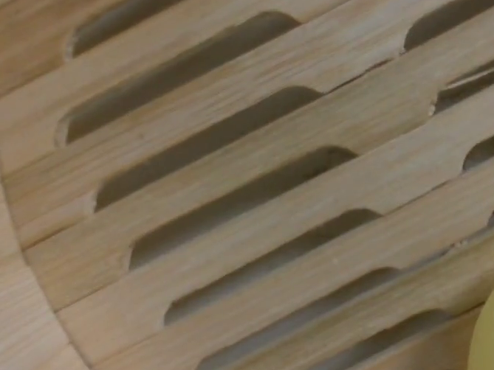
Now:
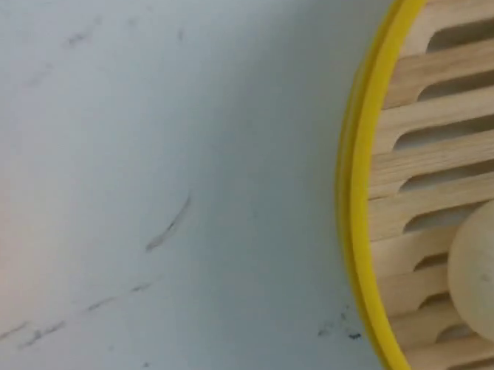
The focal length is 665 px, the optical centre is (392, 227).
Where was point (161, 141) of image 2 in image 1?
out of view
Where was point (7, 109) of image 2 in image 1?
out of view
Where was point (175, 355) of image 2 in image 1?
out of view
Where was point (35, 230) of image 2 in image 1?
out of view
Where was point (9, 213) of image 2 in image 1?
out of view
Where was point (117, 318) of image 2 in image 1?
out of view
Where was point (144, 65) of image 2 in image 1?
out of view
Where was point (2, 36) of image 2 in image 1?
out of view
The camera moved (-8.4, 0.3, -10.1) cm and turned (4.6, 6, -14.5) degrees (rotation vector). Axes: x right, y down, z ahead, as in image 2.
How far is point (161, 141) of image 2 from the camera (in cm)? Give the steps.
Same point in image 1: out of view, so can't triangulate
Depth by eye ≈ 25.8 cm
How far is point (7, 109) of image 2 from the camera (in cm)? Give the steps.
Same point in image 1: out of view, so can't triangulate
Depth by eye ≈ 24.9 cm
